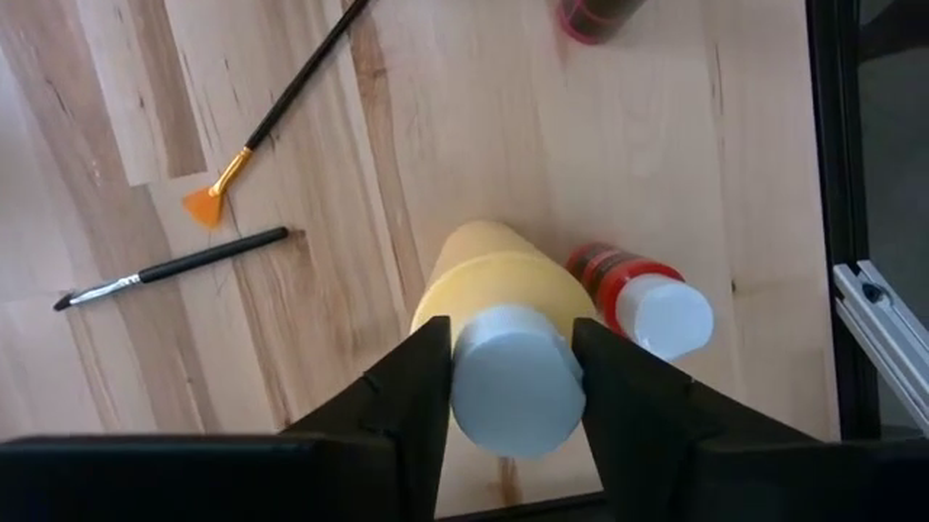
Of the two, the yellow paint bottle and the white cap located at (517, 392), which is closest to the camera?
=> the white cap
Is the white cap located at (517, 392)'s width under 6 centimetres?
=> yes
